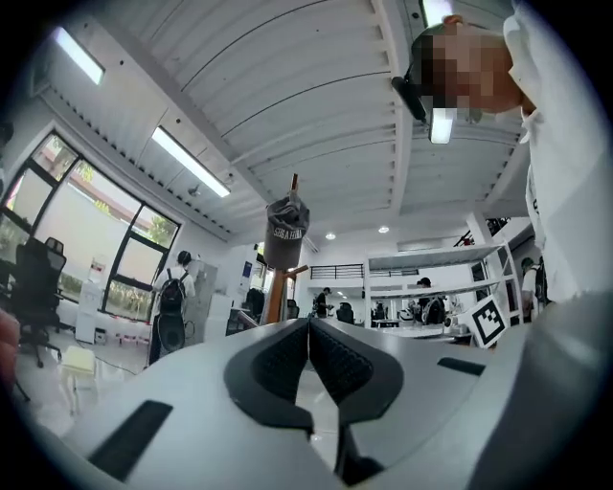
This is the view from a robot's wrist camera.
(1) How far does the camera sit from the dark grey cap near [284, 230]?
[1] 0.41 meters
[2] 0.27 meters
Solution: [1] 0.41 meters
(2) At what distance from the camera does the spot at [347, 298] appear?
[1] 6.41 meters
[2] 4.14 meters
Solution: [1] 6.41 meters
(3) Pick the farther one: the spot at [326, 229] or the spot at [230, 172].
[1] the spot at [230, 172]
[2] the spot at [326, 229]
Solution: [2] the spot at [326, 229]
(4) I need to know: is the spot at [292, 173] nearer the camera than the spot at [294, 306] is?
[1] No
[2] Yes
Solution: [2] Yes
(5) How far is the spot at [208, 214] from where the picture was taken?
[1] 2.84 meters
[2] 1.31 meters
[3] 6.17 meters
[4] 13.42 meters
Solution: [1] 2.84 meters
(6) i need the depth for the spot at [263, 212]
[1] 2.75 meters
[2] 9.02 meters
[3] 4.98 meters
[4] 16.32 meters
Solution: [1] 2.75 meters
